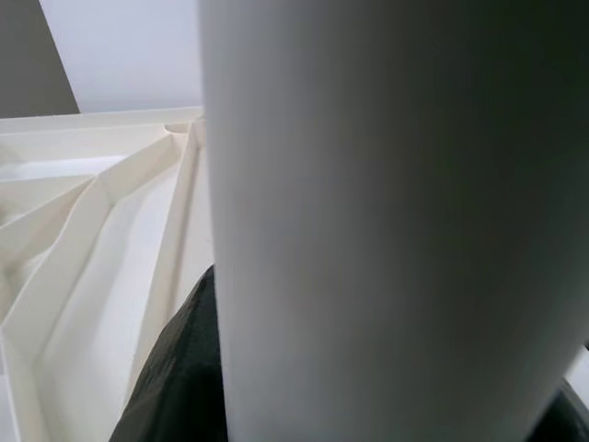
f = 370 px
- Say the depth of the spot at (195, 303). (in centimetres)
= 7.3
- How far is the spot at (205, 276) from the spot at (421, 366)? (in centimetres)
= 4.7
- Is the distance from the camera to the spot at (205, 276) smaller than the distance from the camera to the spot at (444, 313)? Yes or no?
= no
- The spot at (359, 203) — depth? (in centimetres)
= 5.1
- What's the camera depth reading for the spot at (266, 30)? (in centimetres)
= 7.3
